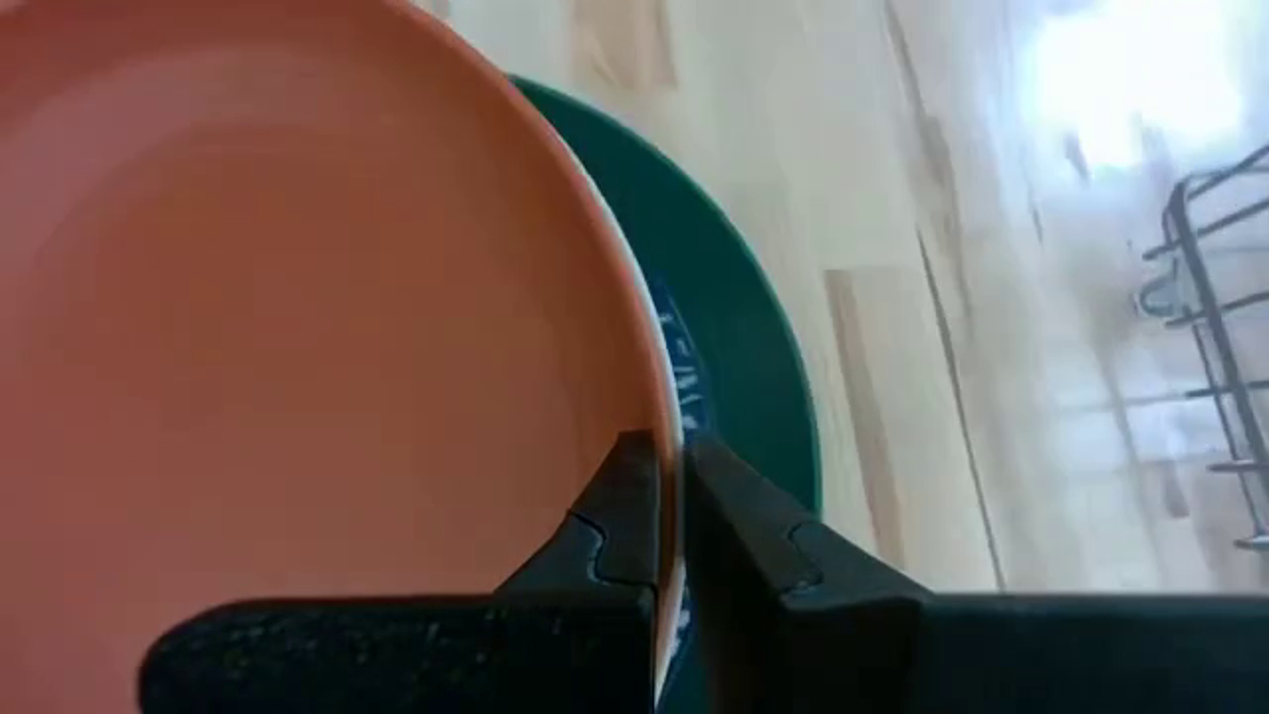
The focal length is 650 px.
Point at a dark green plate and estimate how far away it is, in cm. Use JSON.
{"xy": [694, 256], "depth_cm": 20.6}
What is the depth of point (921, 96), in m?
0.274
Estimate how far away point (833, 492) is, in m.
0.230
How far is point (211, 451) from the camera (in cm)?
13.4
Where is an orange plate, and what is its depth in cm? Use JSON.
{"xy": [332, 369], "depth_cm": 13.1}
